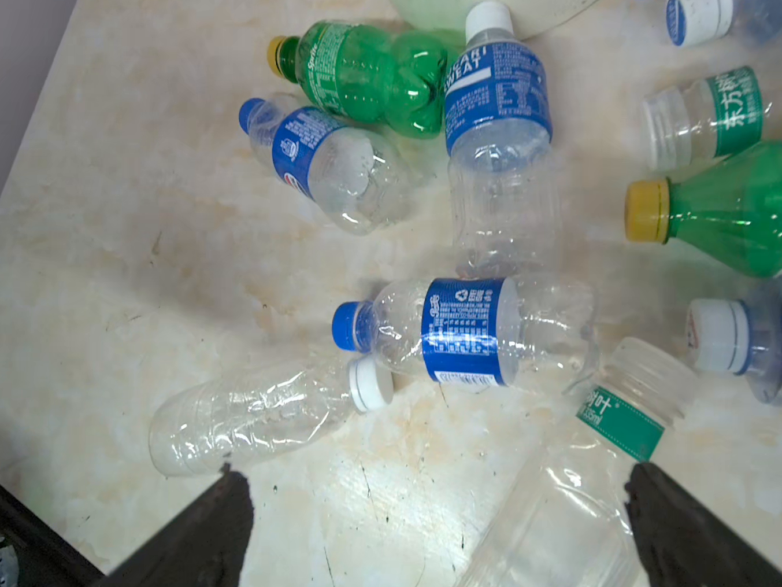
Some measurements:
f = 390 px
Input: Which direction, left or right, would a camera pan that heads toward the yellow cap near (649, 194)?
Output: right
Input: If the yellow cap near (649, 194) must leave the photo by the nearest side, which way does it travel, right or left?
Output: right
